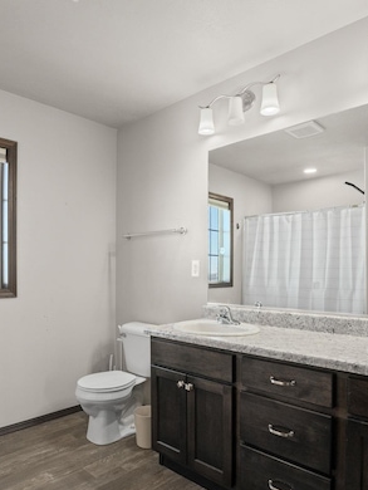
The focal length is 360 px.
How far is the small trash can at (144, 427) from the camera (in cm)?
251.4
